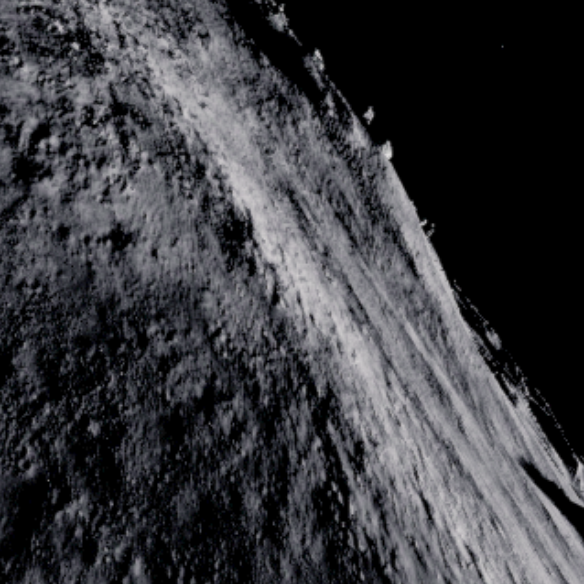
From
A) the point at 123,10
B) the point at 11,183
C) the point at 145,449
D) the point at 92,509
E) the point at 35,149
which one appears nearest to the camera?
the point at 92,509

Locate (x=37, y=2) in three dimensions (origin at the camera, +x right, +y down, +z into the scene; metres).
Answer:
(-9.28, -10.57, 19.98)

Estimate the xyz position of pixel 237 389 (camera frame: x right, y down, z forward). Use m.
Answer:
(-1.53, 2.57, 15.54)

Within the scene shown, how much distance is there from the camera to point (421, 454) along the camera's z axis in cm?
2809

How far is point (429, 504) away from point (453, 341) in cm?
5753

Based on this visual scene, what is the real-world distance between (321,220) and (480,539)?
31981 millimetres

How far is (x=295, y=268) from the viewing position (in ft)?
100

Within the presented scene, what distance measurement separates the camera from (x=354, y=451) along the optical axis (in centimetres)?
1981

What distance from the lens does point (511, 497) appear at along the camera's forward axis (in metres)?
51.9

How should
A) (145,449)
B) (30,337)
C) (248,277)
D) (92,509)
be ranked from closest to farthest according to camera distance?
1. (92,509)
2. (30,337)
3. (145,449)
4. (248,277)

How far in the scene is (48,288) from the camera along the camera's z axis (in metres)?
11.5

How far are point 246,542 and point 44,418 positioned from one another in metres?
5.10

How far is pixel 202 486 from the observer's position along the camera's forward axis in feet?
39.4

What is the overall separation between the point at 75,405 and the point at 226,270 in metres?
10.4

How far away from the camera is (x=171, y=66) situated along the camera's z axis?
37.4 m

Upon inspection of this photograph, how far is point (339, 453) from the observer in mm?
18693

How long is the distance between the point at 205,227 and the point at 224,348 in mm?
6325

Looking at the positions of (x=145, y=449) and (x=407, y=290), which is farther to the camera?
(x=407, y=290)

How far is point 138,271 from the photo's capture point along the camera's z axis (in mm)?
14890

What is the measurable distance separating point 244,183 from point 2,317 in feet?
80.8

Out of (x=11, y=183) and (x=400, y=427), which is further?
(x=400, y=427)

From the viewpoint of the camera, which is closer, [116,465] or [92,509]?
[92,509]

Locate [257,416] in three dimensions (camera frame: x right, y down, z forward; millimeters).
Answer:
(-1003, 3281, 15545)
